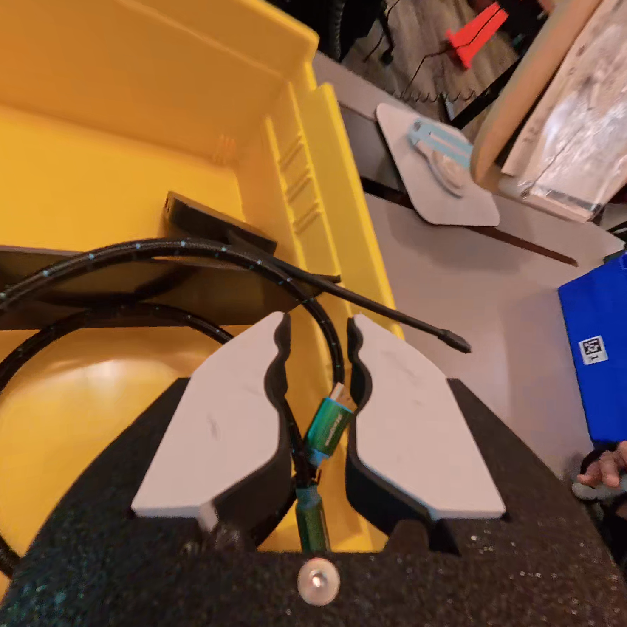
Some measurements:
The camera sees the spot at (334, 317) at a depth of 19.3 cm.
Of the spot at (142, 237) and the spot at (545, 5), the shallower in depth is the spot at (142, 237).
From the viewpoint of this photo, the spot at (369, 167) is 39.5 cm away.
